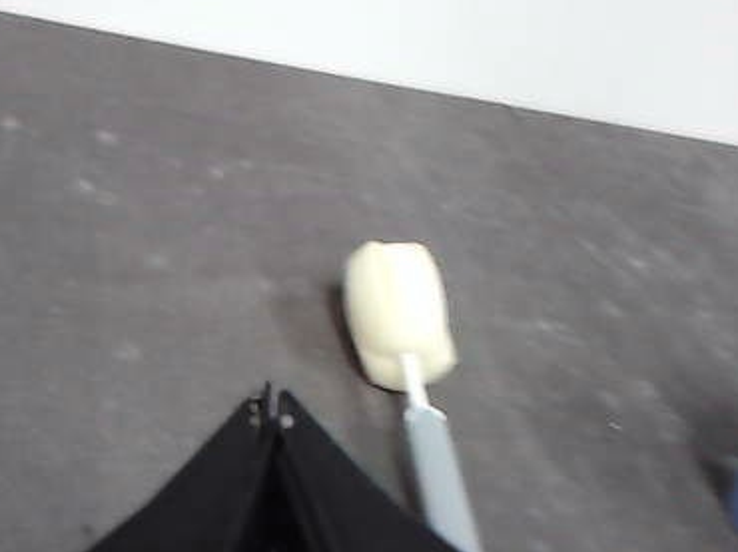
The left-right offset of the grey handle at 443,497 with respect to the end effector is 77 millimetres right.
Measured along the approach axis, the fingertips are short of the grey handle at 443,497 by 222 millimetres.
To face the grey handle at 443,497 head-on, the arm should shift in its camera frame down.
